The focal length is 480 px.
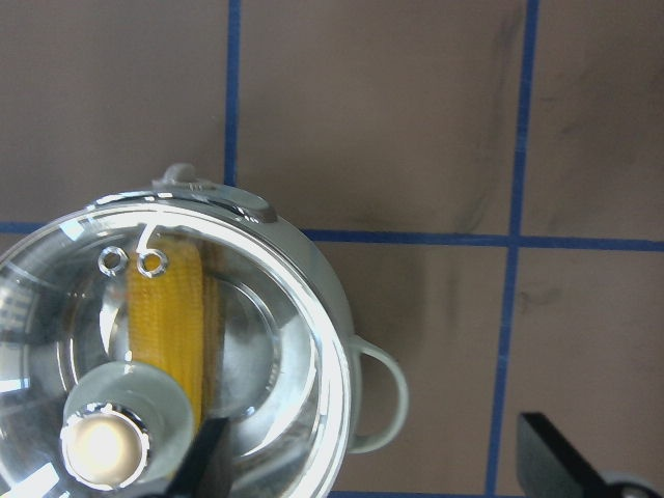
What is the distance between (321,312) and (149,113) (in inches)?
9.40

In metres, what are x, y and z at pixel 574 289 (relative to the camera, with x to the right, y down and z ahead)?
(0.203, 0.038, 0.412)

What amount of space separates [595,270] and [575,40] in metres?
0.191

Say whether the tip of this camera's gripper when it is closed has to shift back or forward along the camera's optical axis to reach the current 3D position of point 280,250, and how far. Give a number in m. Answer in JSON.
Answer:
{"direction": "forward", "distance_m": 0.123}

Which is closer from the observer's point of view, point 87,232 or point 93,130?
point 87,232

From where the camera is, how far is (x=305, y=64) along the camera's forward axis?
0.392 metres

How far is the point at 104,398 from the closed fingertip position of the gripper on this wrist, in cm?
14.6

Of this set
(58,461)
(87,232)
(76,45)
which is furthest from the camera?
(76,45)

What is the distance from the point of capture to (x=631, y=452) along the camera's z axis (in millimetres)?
428

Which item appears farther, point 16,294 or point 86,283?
point 86,283

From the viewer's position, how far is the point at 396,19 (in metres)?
0.388

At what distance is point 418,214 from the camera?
1.328ft

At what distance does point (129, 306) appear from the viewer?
1.053 ft

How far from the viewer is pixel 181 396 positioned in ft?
0.839

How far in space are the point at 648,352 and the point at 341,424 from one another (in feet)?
0.981

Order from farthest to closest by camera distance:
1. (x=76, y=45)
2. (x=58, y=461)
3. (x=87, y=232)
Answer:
(x=76, y=45) > (x=58, y=461) > (x=87, y=232)

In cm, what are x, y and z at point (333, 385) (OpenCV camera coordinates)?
(-0.3, 8.4, 29.0)

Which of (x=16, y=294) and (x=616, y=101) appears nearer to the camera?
(x=16, y=294)

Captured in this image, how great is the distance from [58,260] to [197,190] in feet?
0.298

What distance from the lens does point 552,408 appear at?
42.3 centimetres

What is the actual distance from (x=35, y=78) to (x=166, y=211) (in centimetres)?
22.5

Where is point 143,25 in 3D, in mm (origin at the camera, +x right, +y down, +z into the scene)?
(-158, -179, 389)

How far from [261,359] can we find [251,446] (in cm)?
6.3

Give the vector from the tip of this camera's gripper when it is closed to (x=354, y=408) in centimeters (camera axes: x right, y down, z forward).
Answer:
(-0.1, 4.0, 13.4)

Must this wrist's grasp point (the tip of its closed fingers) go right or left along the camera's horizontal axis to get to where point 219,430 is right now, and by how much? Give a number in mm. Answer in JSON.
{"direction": "left", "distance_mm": 44}

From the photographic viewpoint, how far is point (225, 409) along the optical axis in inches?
14.37

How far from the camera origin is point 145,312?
316mm
